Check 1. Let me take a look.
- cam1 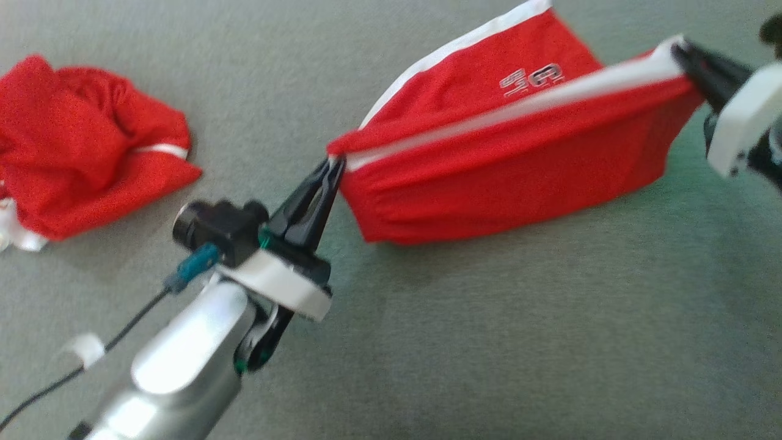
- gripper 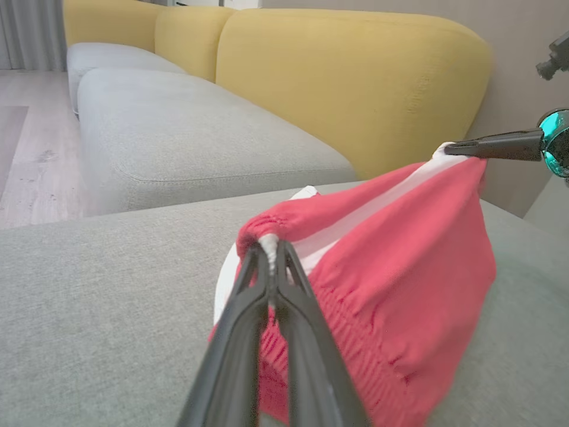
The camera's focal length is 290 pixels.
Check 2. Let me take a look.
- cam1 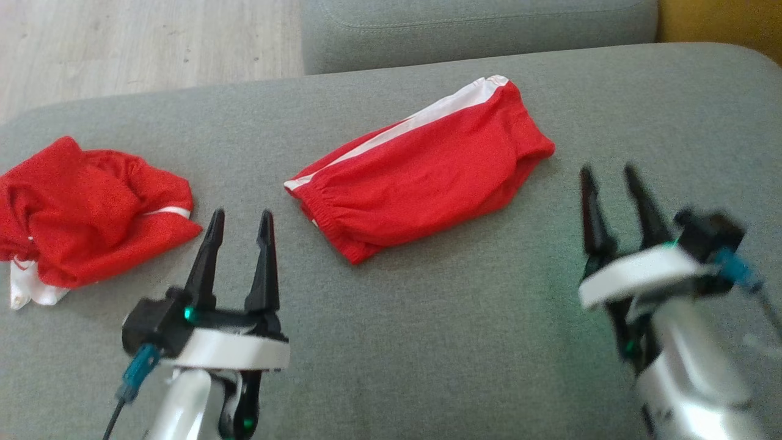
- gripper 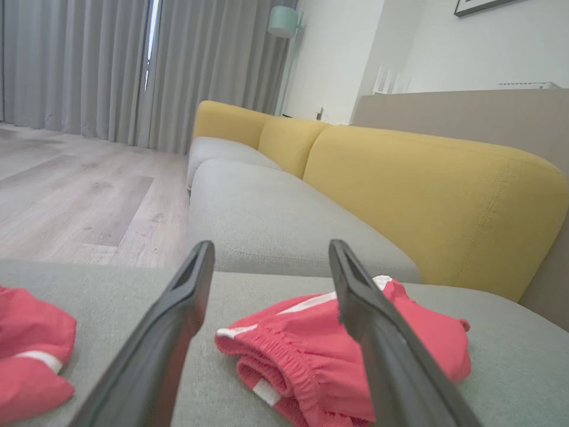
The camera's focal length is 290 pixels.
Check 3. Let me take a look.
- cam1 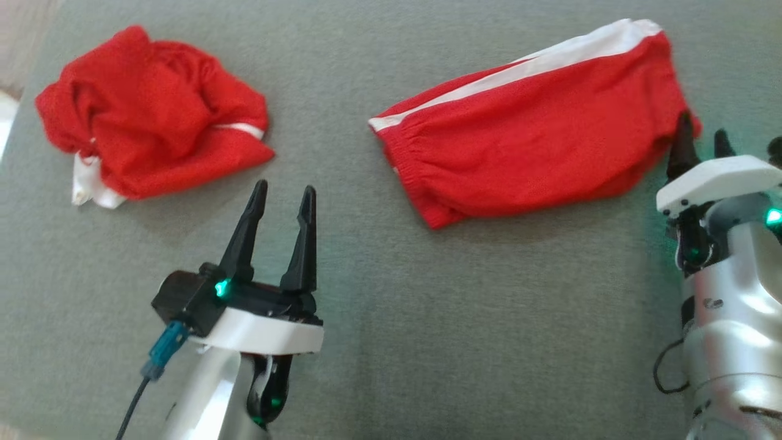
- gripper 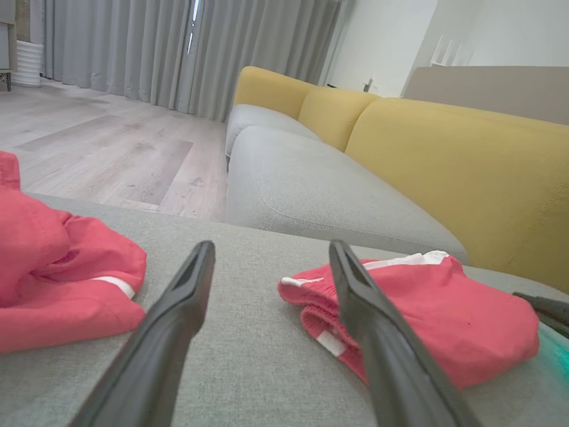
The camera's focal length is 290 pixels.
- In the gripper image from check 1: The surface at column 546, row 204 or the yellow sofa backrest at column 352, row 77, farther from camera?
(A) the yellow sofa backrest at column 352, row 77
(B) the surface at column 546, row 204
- (B)
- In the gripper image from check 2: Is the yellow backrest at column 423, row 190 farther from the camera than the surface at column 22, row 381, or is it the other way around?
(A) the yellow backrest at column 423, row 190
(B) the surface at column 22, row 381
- (A)
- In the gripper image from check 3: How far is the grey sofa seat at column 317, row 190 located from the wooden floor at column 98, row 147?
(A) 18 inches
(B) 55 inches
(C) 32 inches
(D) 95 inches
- (B)
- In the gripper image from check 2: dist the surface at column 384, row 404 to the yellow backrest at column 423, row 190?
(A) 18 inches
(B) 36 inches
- (B)
